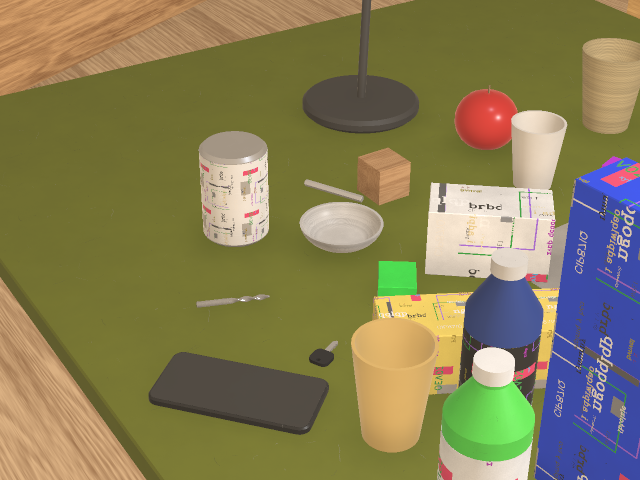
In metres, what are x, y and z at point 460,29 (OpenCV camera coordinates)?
(0.223, -0.334, 1.819)

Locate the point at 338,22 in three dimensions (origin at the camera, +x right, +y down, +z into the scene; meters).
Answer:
(0.030, -0.350, 1.843)

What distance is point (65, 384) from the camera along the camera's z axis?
2488 mm

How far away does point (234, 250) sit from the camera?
1261mm

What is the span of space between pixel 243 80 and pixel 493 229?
59.1 centimetres

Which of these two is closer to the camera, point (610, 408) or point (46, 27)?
point (610, 408)

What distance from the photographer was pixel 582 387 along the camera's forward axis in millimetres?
874

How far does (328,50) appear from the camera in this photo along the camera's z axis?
1745 mm

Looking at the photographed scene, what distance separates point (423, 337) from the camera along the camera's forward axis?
0.978 meters

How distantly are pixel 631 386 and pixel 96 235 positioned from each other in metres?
0.669

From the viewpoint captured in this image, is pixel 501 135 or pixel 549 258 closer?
pixel 549 258

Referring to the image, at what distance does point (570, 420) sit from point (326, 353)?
0.278m

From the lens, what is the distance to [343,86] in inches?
62.56

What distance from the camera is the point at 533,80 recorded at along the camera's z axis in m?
1.653

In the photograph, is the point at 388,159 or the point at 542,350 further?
the point at 388,159

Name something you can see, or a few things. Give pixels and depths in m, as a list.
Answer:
- box [488,228]: 1.182 m
- bowl [341,226]: 1.297 m

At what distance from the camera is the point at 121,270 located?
1227 mm

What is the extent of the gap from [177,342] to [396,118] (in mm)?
526
